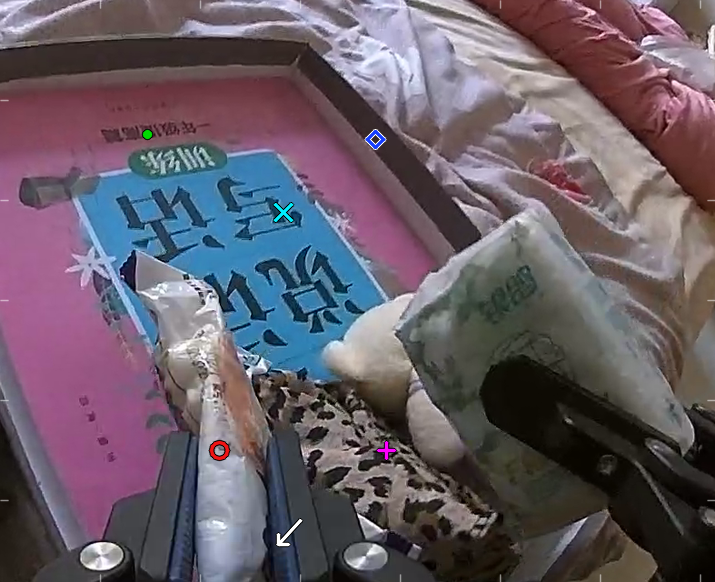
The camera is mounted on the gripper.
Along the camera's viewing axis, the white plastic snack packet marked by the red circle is 4 inches out.
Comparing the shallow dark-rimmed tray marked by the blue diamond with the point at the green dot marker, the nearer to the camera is the point at the green dot marker.
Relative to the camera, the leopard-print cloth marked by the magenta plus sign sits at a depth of 6 inches.
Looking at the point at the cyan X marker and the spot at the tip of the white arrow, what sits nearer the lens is the spot at the tip of the white arrow.
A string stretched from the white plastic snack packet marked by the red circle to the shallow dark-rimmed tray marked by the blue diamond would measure 9 inches.
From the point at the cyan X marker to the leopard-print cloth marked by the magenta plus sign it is 6 inches.
